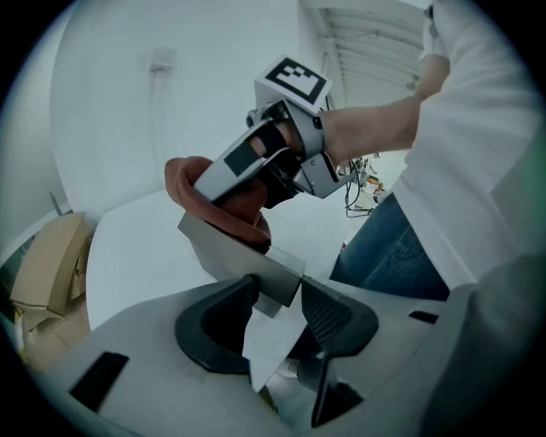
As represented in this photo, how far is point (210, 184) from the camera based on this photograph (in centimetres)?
10.9

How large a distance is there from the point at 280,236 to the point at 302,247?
0.188 feet

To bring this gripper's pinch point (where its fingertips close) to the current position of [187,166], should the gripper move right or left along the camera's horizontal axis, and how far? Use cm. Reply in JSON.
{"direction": "left", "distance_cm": 9.3}

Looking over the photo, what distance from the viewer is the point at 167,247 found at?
0.726 feet

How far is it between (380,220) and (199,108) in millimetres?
720

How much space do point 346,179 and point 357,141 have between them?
0.051 meters

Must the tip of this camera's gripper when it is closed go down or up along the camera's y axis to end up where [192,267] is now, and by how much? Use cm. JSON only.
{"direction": "down", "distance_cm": 4.0}

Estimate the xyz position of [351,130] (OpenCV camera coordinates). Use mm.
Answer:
(91, -103, 123)

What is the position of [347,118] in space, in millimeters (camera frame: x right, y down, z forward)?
(85, -116, 117)

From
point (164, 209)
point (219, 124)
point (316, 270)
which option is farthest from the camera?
point (219, 124)

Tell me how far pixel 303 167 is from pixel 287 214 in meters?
0.242

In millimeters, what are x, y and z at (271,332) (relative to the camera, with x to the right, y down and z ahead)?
(-5, 162, 144)

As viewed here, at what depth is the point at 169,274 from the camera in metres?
0.179

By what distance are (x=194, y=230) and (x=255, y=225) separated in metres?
0.071

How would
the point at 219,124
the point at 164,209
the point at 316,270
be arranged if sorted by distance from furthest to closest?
the point at 219,124 > the point at 164,209 > the point at 316,270

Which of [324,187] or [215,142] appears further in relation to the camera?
[215,142]

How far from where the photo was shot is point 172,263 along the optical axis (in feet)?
0.649

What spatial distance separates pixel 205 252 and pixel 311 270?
0.626 ft

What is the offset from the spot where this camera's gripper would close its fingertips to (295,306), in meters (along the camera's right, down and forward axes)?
(0.023, 0.087, 0.065)

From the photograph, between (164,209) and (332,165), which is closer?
(332,165)

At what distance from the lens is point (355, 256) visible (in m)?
0.189

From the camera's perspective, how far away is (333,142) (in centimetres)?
13.2

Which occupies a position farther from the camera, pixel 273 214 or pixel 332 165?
pixel 273 214

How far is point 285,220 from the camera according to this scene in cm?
34.7

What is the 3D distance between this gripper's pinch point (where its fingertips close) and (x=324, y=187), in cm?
10.7

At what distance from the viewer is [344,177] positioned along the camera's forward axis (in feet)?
0.489

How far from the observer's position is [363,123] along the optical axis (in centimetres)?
11.7
